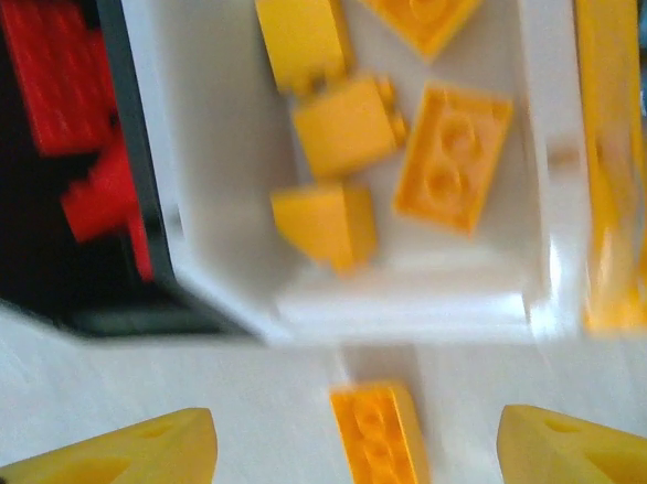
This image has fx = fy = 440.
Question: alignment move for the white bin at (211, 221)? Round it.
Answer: Left: 2 inches / up: 1 inch

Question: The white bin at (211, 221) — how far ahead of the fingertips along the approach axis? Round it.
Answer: 3 inches

